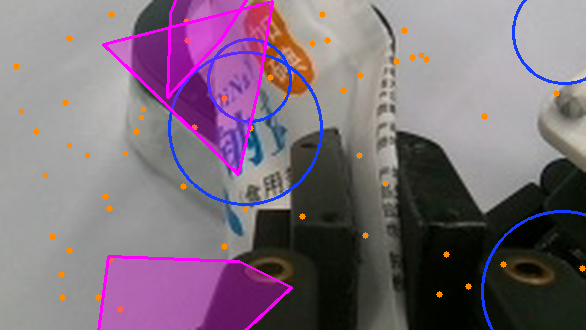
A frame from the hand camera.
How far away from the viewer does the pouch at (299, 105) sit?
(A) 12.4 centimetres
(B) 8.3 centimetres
A

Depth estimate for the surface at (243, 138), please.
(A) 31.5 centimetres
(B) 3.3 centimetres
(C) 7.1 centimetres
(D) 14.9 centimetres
D

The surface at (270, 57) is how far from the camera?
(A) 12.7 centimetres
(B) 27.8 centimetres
A

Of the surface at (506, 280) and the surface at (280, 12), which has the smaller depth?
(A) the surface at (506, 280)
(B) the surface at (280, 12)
A

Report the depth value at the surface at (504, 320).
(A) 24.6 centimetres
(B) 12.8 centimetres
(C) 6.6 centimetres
C

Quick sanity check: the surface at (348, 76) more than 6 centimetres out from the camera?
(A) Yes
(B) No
A

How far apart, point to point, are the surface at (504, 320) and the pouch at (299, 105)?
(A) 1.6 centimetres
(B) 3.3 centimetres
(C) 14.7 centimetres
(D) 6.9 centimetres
D

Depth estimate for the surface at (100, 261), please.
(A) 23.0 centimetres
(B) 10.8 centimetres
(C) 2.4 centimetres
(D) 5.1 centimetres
A

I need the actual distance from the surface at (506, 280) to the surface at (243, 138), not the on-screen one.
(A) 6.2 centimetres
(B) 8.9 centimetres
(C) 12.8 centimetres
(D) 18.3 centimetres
B

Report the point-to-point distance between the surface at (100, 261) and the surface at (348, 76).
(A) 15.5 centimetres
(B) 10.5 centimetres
A

